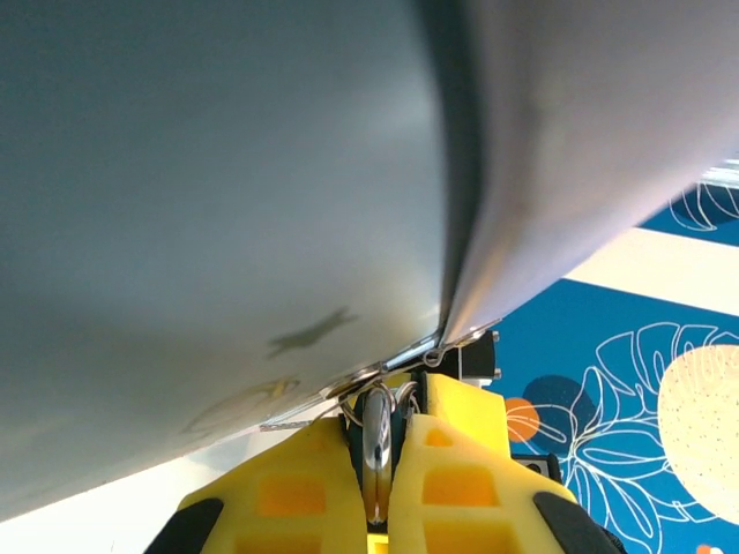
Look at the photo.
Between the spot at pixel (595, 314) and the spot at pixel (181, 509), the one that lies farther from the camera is the spot at pixel (595, 314).
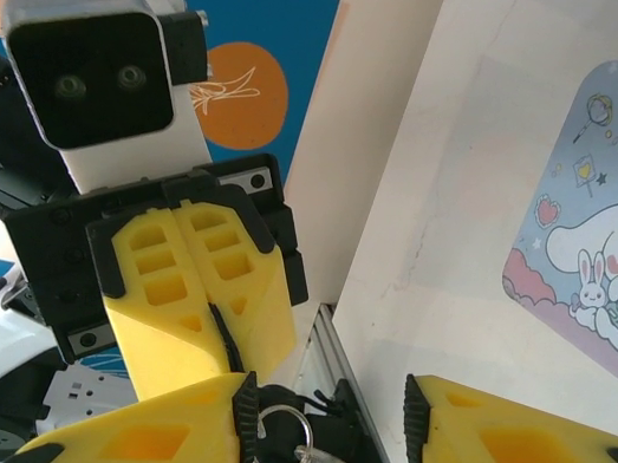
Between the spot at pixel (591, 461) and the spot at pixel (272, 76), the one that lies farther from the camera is the spot at pixel (272, 76).
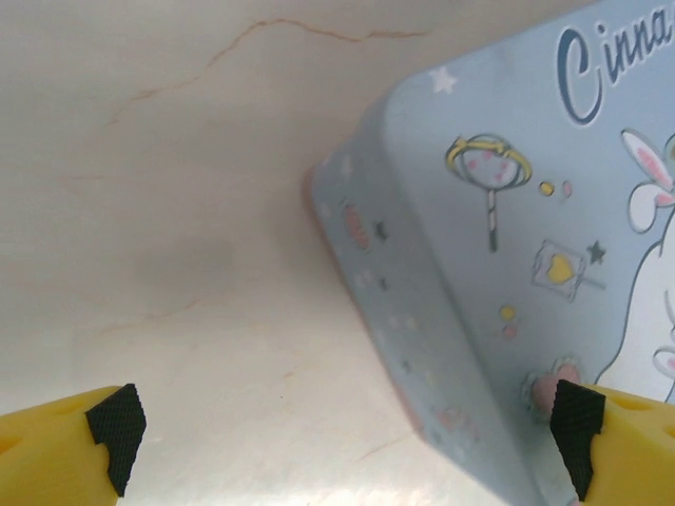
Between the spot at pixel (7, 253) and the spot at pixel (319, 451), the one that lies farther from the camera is the spot at pixel (319, 451).
